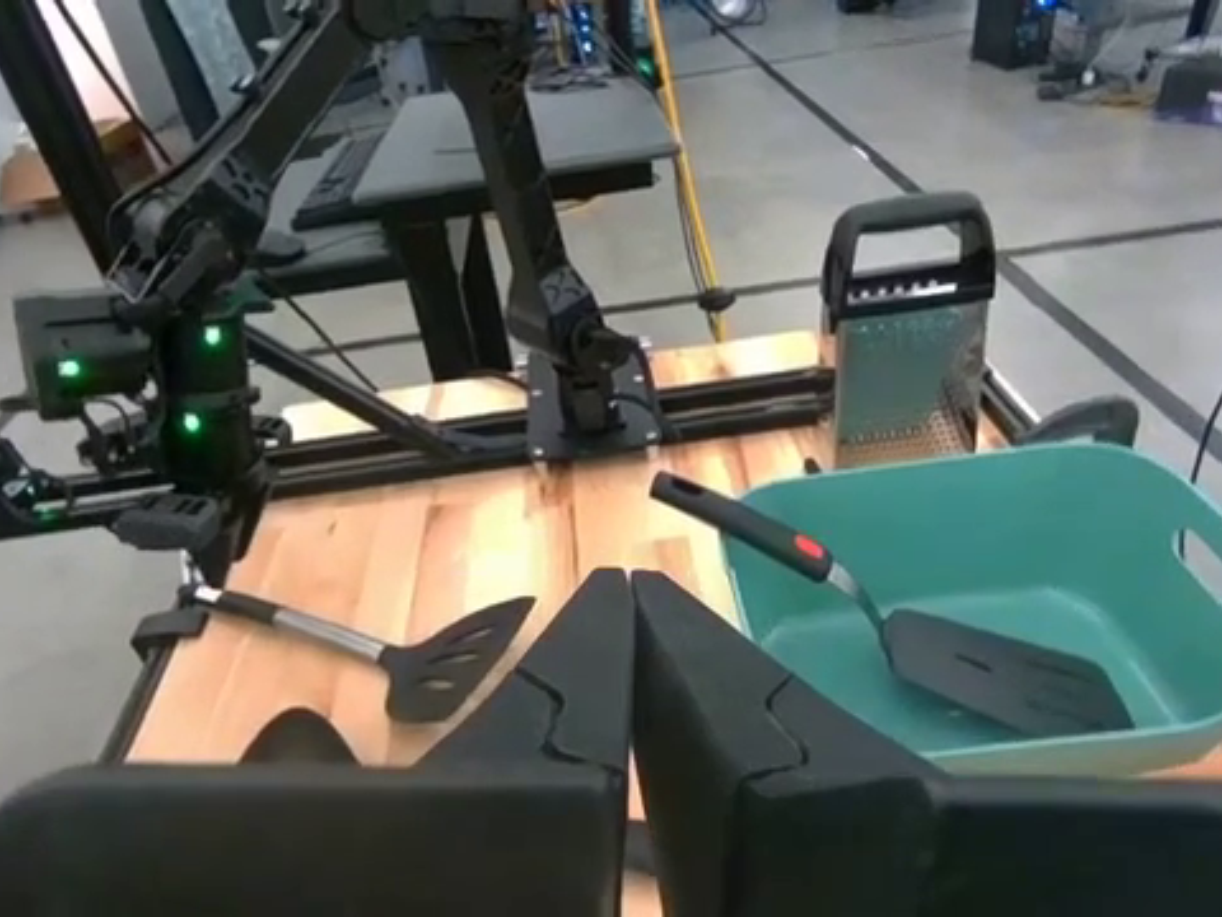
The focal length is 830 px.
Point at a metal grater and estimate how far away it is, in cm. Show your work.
Location: (905, 314)
Edges: (821, 331), (983, 331)
Size in the image = 983 - 821 = 162 px
Actual size ≈ 11.8 cm
Depth = focal length * actual size / size in the image = 830 * 11.8 / 162 = 60.5 cm
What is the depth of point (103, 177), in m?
0.641
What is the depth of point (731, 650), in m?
0.080
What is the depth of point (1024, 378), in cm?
230.7
